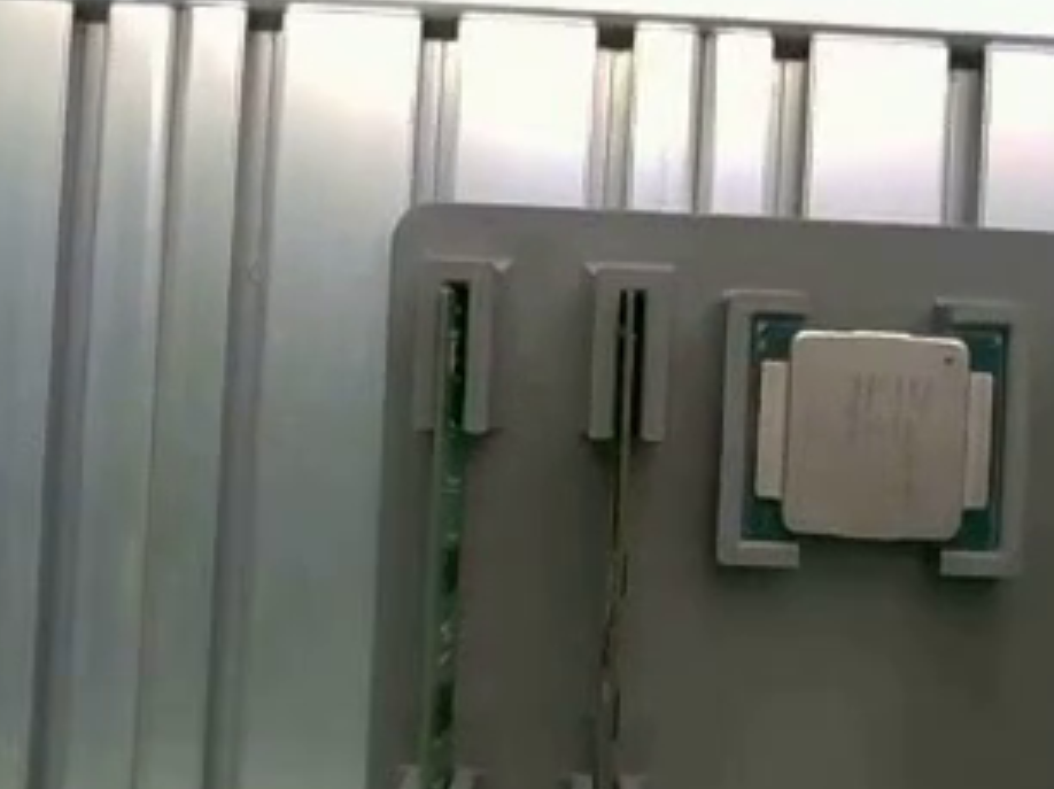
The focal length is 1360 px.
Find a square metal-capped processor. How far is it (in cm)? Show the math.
Pixel: (876, 397)
Edge pixels: (871, 539), (882, 333)
Size in pixels = sqrt((882 - 871)**2 + (539 - 333)**2) = 206 px
Physical size ~ 4.3 cm
Distance from the camera = focal length * physical size / size in pixels = 1360 * 4.3 / 206 = 28.4 cm
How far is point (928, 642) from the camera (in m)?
0.296
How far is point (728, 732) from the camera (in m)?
0.295
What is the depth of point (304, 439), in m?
0.301
